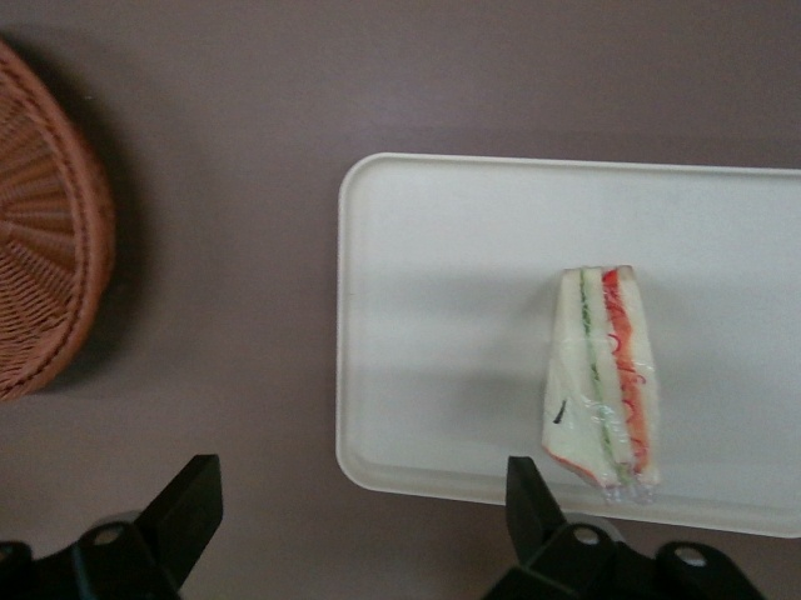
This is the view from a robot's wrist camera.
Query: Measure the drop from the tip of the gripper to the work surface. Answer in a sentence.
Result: The tips are 8.3 inches up.
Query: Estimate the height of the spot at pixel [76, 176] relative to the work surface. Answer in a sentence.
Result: Its height is 2.3 inches.
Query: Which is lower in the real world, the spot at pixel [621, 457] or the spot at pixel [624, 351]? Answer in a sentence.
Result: It's the spot at pixel [624, 351].
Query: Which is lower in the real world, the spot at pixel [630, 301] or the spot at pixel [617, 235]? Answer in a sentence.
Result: The spot at pixel [617, 235] is lower.
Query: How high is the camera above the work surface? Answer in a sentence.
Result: The camera is at 13.9 inches.
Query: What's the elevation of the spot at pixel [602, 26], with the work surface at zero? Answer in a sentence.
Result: Its height is 0.0 inches.
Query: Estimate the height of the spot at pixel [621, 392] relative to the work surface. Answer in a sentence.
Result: Its height is 2.7 inches.
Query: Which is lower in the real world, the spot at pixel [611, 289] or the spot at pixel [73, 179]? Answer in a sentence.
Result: The spot at pixel [611, 289] is lower.
